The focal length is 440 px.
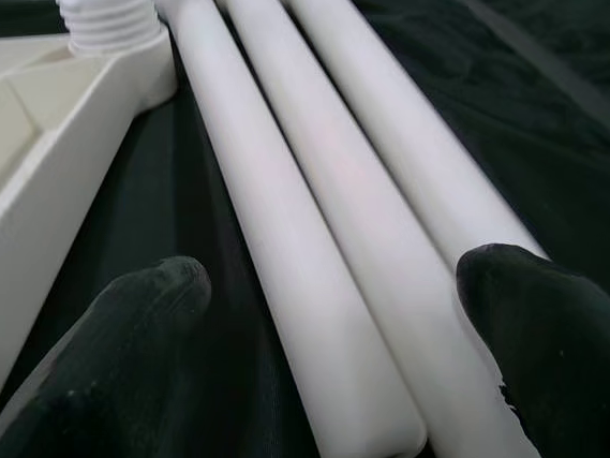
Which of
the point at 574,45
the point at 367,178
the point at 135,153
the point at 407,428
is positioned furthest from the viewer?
the point at 574,45

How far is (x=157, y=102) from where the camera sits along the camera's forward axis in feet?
0.779

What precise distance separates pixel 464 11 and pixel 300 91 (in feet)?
0.880

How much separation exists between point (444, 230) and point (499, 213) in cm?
1.6

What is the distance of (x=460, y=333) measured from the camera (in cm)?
9.8

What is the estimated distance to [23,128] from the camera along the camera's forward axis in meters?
0.204

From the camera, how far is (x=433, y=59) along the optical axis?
0.279m

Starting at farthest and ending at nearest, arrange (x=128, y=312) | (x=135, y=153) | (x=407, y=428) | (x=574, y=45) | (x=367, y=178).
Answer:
(x=574, y=45) > (x=135, y=153) > (x=367, y=178) > (x=407, y=428) > (x=128, y=312)

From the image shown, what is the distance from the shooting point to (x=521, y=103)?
23.2 cm

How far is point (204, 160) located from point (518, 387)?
0.162 metres

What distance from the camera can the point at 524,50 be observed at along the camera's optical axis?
29.0 centimetres

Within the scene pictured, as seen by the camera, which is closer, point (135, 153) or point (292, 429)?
point (292, 429)

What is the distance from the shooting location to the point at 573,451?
66mm

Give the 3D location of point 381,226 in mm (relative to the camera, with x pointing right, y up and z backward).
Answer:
(22, 1, -126)

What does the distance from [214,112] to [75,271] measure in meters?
0.078

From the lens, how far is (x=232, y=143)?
0.512 ft

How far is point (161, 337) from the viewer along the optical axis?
7.5 centimetres

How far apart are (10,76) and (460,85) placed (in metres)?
0.236

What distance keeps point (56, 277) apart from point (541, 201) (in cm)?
18.0

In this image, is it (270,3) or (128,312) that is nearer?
(128,312)

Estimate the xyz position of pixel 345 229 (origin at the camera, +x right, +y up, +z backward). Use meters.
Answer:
(0.012, 0.000, -0.130)

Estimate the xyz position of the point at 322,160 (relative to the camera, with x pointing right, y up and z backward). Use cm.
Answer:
(0.6, 2.3, -14.3)

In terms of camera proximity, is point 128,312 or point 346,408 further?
point 346,408
